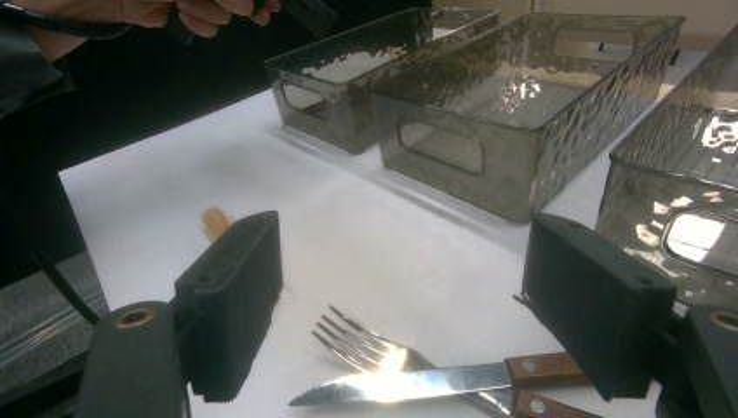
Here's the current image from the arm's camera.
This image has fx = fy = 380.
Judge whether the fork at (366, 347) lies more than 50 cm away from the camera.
no
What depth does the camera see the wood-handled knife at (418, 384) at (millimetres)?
186 mm
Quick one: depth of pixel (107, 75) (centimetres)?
114.8 cm
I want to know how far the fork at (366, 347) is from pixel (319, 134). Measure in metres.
0.270 m
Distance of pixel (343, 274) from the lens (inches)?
10.3 in
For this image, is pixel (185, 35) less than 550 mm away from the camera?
yes
